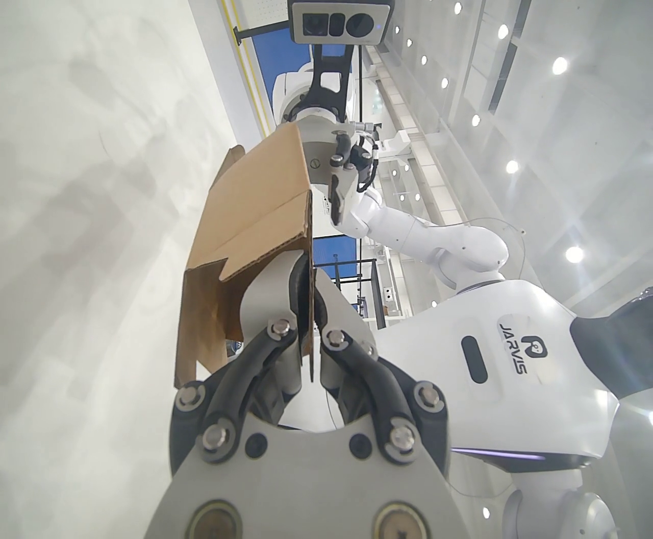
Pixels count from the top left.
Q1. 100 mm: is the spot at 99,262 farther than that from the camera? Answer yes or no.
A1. Yes

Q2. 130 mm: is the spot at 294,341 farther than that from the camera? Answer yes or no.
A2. No

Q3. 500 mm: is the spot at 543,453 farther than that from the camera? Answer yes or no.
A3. No

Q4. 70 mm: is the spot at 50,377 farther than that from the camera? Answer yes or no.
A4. Yes

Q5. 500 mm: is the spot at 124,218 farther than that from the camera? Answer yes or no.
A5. No

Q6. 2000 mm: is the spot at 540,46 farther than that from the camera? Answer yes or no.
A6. Yes

